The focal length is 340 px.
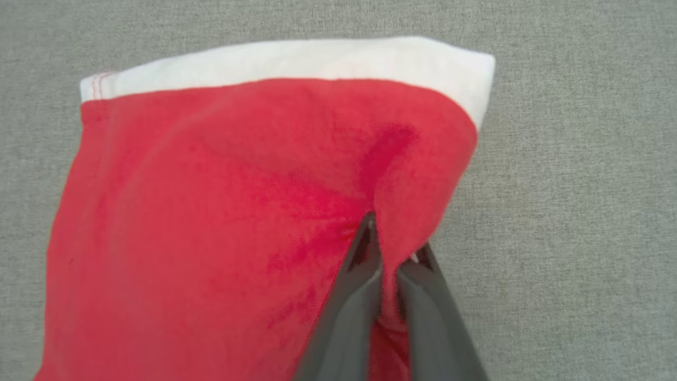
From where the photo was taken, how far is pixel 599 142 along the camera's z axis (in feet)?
0.462

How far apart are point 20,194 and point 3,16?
9.4 cm

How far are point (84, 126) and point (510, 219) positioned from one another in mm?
197

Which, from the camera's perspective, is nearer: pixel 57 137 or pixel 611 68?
pixel 611 68

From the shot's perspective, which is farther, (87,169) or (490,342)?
(87,169)

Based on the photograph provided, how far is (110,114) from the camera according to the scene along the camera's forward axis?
0.165 meters

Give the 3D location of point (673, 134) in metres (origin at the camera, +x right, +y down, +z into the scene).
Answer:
(0.156, -0.026, 0.139)

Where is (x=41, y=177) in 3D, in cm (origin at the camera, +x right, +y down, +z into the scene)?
(-13.4, -0.6, 16.2)

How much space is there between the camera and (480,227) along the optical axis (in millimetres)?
142

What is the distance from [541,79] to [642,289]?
10.5 cm

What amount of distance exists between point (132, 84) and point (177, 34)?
0.102 feet

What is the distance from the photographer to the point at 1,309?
15.6cm

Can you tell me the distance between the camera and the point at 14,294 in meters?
0.156

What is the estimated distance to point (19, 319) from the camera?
0.155 m

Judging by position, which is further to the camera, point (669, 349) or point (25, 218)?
point (25, 218)

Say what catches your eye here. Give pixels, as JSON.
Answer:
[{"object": "garment", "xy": [210, 220]}]

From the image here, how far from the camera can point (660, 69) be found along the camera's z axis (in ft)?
0.467

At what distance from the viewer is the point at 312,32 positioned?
16.0cm
